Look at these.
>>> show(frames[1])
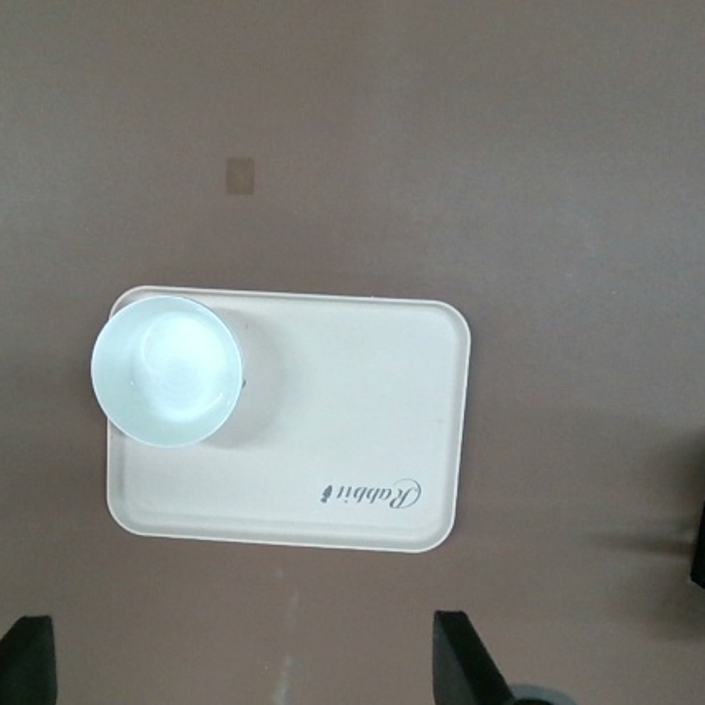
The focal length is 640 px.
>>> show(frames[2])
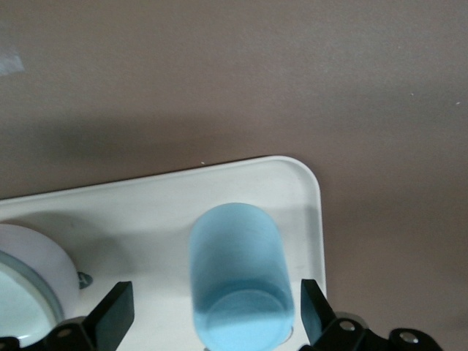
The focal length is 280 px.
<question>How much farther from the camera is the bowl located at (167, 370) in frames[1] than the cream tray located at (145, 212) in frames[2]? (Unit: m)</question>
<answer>0.325</answer>
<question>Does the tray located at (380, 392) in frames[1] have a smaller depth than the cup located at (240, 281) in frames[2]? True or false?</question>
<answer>False</answer>
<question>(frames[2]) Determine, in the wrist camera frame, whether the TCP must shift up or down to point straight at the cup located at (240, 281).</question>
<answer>up</answer>
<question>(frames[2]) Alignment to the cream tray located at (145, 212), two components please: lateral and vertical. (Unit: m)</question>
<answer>0.059 to the left; 0.031 up</answer>
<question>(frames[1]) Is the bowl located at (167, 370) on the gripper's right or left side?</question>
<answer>left</answer>
